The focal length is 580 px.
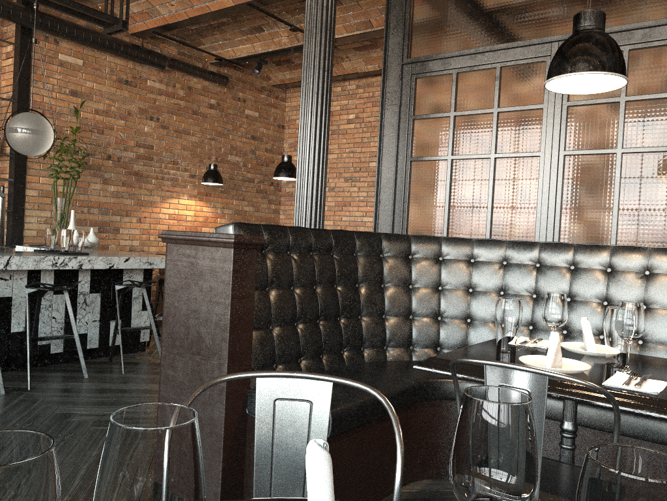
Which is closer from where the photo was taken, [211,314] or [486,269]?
[211,314]

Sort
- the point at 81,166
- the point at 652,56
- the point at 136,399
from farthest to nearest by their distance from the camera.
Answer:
the point at 81,166, the point at 136,399, the point at 652,56

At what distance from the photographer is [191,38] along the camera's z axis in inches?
299

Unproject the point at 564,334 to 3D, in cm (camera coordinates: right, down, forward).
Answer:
(122, 44, 306)

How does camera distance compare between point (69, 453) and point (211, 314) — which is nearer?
point (211, 314)

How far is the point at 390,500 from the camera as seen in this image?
102 inches

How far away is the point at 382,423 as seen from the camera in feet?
8.38

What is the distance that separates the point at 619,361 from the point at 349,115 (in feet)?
23.0

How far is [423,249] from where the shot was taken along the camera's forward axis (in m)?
3.37

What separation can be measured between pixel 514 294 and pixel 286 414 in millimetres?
2248

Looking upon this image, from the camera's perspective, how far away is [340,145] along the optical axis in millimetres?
8686

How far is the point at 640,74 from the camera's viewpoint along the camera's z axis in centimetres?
333

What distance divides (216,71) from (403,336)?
5.49m

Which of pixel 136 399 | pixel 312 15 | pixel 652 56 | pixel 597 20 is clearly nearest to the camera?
pixel 597 20

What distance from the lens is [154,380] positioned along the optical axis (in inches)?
173

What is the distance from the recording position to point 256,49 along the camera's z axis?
293 inches

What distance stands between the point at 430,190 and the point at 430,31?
1.14 meters

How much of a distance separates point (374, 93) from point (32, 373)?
19.2 feet

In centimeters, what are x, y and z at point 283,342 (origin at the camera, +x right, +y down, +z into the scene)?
(-23, 43, 267)

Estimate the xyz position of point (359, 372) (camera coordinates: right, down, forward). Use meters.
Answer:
(0.13, 0.60, 2.83)

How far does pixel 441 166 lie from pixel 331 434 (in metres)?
2.40

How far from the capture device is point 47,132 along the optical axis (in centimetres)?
453

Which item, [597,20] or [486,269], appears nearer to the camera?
[597,20]
